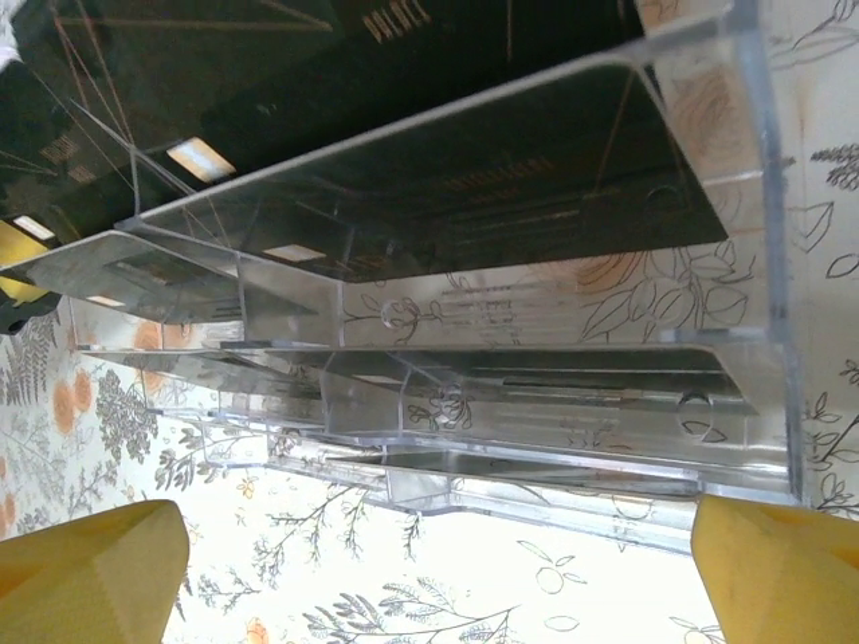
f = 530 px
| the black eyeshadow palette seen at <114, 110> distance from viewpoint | 91 mm. |
